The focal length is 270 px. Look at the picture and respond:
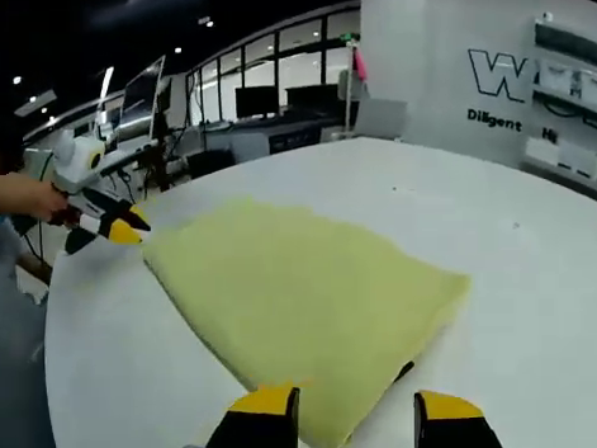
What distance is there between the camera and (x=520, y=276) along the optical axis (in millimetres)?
214

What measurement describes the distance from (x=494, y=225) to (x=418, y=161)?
0.406 m

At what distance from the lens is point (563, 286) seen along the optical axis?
0.184m

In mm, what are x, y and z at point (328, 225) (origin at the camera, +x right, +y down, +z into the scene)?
(38, 2, 335)

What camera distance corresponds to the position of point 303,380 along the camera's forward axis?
148 millimetres

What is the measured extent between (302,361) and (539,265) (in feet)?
0.979

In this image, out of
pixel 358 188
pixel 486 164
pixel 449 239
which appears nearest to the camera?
pixel 449 239

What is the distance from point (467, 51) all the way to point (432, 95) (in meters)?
0.625

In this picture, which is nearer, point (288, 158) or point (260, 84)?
point (288, 158)

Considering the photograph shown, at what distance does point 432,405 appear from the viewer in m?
0.066

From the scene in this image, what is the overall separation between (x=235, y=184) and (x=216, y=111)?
5.655 meters

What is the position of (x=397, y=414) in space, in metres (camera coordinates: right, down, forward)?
(0.054, 0.111, 0.119)

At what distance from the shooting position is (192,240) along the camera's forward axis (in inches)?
13.59

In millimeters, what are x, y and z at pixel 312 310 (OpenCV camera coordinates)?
(10, 69, 207)

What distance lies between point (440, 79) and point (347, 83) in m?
0.907

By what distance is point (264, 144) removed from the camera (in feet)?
7.334

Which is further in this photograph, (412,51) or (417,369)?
(412,51)

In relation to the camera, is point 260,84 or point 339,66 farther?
point 260,84

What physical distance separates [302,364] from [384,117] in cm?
247.0

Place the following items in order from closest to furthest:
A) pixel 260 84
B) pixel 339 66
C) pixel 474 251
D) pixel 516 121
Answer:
pixel 474 251, pixel 516 121, pixel 339 66, pixel 260 84

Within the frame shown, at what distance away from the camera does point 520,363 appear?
12.5 cm

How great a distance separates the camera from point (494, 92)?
1746 millimetres

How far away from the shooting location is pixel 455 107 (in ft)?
6.792
